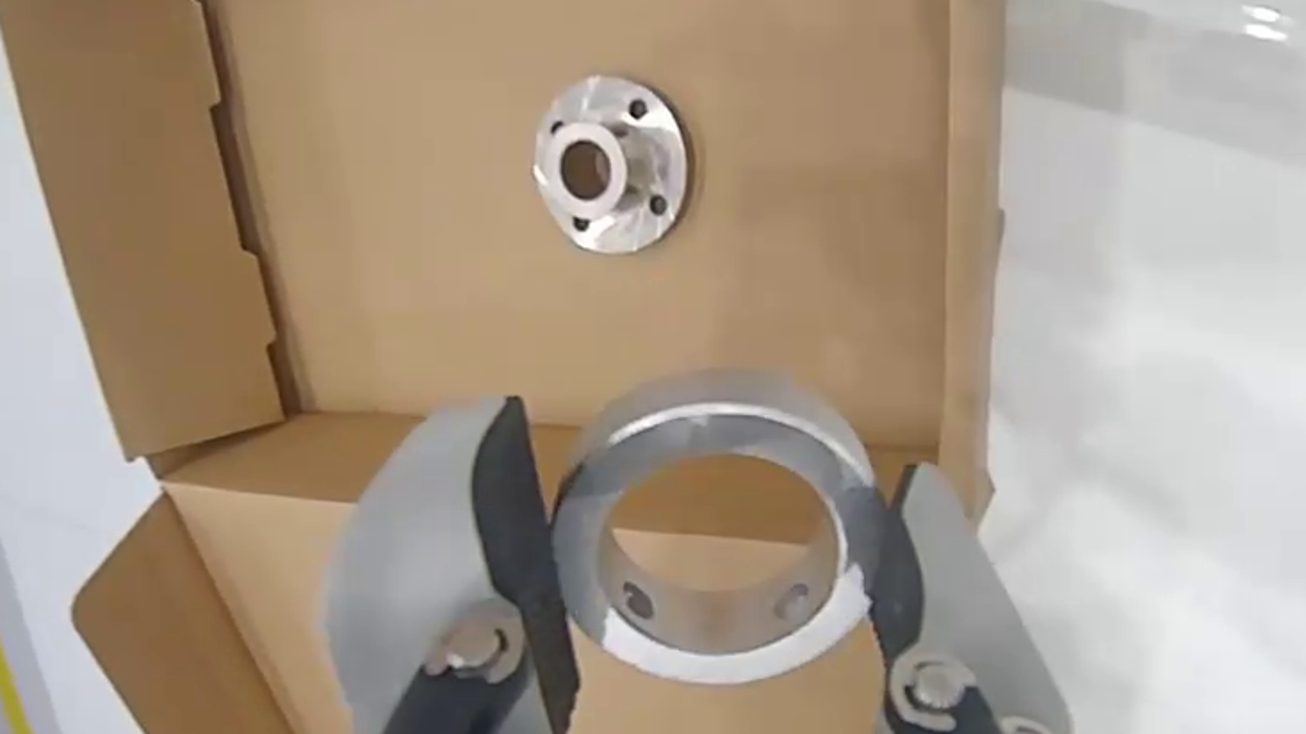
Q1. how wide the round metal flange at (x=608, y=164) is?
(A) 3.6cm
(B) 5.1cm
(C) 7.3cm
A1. B

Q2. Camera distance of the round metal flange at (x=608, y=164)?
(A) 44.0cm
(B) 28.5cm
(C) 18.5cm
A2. B

